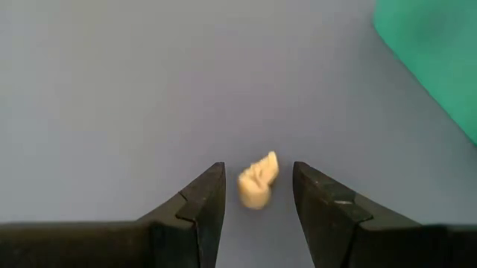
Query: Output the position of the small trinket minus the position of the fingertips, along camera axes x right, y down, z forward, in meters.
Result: (-0.001, 0.004, -0.003)
